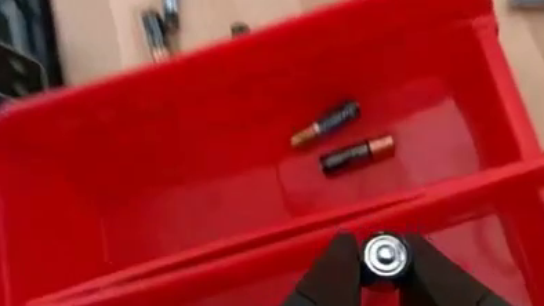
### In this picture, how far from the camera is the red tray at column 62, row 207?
approximately 29.8 cm

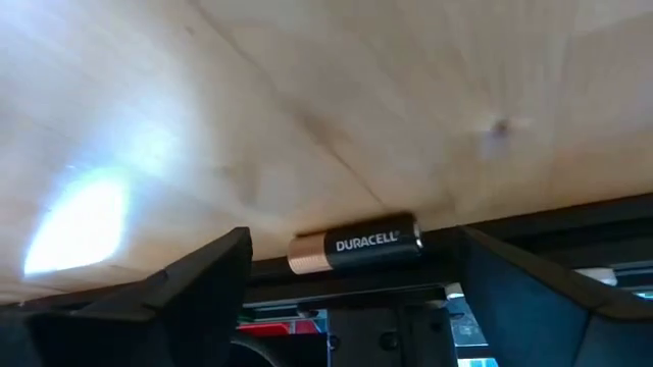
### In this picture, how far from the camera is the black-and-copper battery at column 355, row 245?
approximately 11.9 cm

